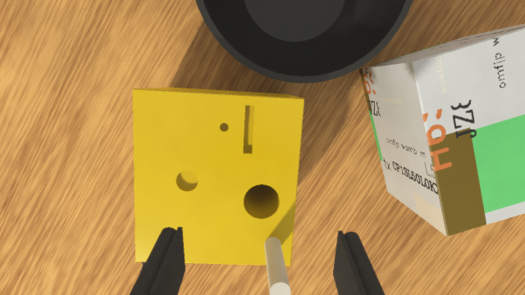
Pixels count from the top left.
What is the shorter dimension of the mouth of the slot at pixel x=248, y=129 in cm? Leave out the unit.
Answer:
0.5
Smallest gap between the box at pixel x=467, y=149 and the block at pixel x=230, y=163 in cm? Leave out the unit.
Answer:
5.7
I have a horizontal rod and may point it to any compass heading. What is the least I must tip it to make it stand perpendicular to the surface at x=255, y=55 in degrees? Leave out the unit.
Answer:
32
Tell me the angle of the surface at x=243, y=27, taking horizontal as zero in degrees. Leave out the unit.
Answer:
42
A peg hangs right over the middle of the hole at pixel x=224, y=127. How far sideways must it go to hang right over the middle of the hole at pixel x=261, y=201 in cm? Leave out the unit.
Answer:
4.5
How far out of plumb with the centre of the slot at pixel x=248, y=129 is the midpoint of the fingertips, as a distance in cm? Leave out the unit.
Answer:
3.3
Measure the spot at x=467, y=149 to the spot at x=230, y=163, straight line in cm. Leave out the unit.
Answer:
12.7
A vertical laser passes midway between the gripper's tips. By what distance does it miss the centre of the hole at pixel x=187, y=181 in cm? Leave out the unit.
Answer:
3.6
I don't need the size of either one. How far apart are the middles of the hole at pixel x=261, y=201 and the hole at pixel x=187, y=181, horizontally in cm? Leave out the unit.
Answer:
4.1
